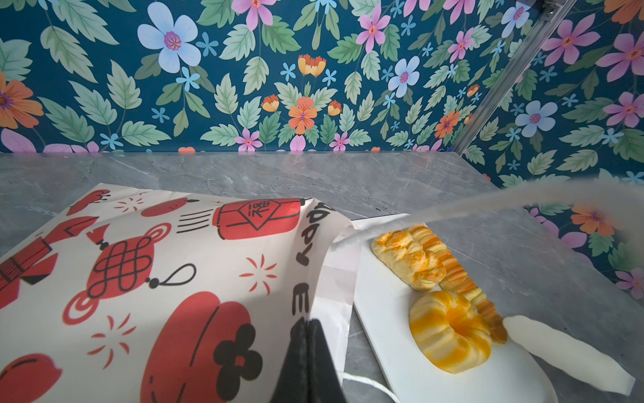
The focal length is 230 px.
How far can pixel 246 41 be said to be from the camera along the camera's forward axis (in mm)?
401

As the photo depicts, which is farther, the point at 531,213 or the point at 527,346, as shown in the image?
the point at 531,213

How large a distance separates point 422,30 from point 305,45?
27.3cm

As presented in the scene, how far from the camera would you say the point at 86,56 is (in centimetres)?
32.7

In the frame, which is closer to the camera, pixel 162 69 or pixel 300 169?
pixel 162 69

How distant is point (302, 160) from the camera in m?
0.535

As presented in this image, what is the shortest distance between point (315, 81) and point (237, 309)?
0.477 metres

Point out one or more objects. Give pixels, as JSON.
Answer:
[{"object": "paper bag", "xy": [156, 251]}]

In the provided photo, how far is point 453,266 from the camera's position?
0.377m

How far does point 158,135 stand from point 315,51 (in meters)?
0.350

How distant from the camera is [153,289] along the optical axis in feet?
0.445

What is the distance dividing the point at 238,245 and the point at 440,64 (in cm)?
66.8

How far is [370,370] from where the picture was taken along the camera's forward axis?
271 millimetres

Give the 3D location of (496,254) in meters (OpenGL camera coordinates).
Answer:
(0.354, -0.102, -0.481)

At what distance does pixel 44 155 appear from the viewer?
14.51 inches

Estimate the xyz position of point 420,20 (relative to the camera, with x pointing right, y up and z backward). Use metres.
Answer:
(0.208, 0.363, -0.501)

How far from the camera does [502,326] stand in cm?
32.4

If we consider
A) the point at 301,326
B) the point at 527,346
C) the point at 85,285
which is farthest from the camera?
the point at 527,346
